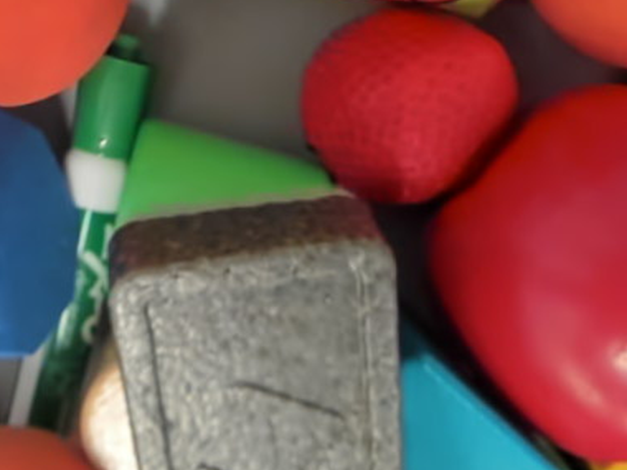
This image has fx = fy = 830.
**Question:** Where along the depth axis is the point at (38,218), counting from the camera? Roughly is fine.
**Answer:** 18 centimetres.

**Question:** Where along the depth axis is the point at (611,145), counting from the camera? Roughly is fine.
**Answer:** 17 centimetres.

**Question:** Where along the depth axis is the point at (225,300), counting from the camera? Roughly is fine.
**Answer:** 14 centimetres.

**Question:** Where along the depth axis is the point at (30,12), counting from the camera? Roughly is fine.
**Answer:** 16 centimetres.

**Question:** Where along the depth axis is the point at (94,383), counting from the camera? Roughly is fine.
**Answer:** 18 centimetres.

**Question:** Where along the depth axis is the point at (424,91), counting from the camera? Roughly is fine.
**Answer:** 18 centimetres.

